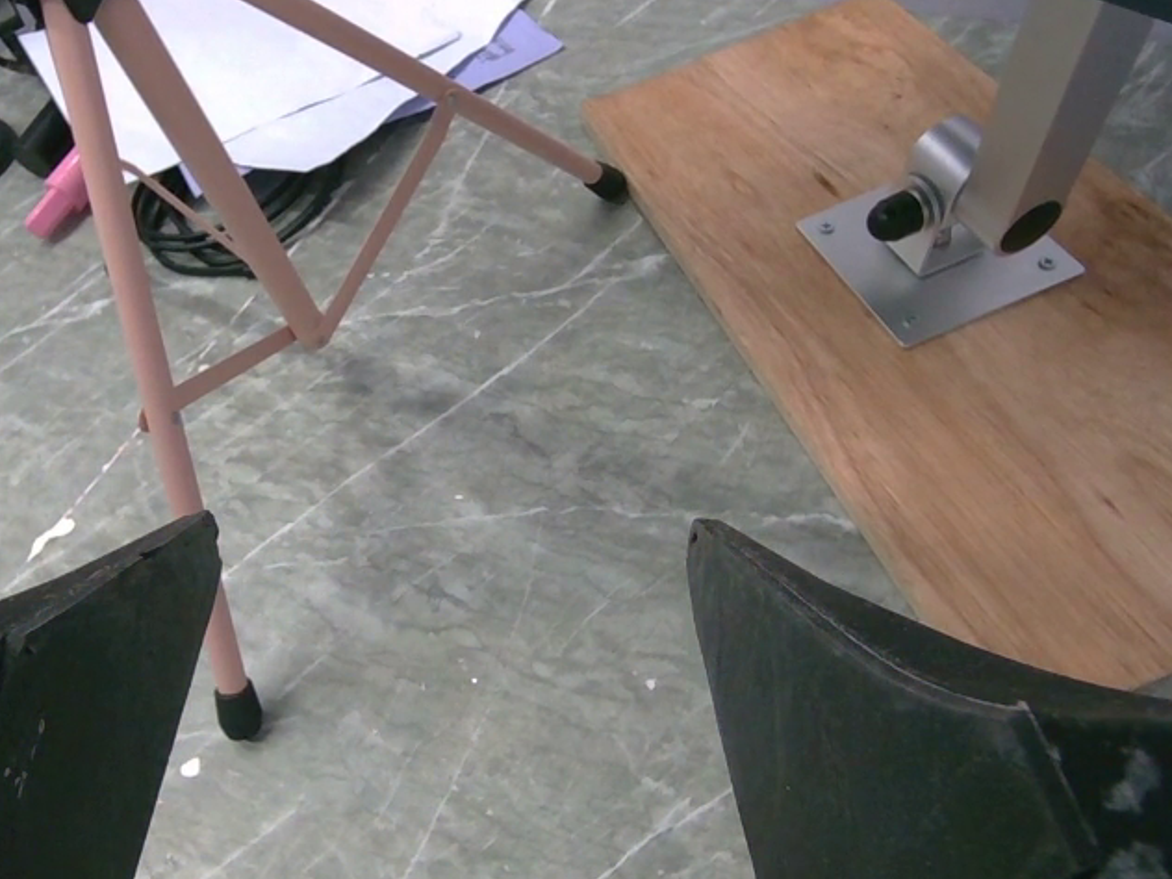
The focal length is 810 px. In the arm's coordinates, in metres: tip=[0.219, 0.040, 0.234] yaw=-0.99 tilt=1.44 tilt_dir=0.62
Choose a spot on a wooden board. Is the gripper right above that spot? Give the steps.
Wooden board: pixel (1028, 447)
Spot straight below the gripper: (590, 765)
Error right in the image: about 0.205 m
Error up in the image: about 0.124 m
Image right, in the arm's axes = (cos(yaw), sin(yaw)) = (cos(-0.99), sin(-0.99)) = (0.549, -0.836)
Image up, in the arm's axes = (-sin(yaw), cos(yaw)) = (0.836, 0.549)
Move = error right * image right + error up * image up = 0.205 * (0.549, -0.836) + 0.124 * (0.836, 0.549) = (0.216, -0.103) m
Goal = tip + move = (0.219, 0.040) + (0.216, -0.103) = (0.435, -0.063) m
Length of the move = sqrt(0.216^2 + (-0.103)^2) = 0.239 m
Lined up (within 0.02 m)? 0.239 >= 0.02, so no
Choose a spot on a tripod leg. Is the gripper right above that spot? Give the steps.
Tripod leg: pixel (78, 78)
Spot straight below the gripper: (590, 765)
Error right in the image: about -0.137 m
Error up in the image: about 0.185 m
Image right, in the arm's axes = (cos(yaw), sin(yaw)) = (cos(-0.99), sin(-0.99)) = (0.549, -0.836)
Image up, in the arm's axes = (-sin(yaw), cos(yaw)) = (0.836, 0.549)
Move = error right * image right + error up * image up = -0.137 * (0.549, -0.836) + 0.185 * (0.836, 0.549) = (0.079, 0.216) m
Goal = tip + move = (0.219, 0.040) + (0.079, 0.216) = (0.298, 0.256) m
Length of the move = sqrt(0.079^2 + 0.216^2) = 0.230 m
Lined up (within 0.02 m)? 0.230 >= 0.02, so no
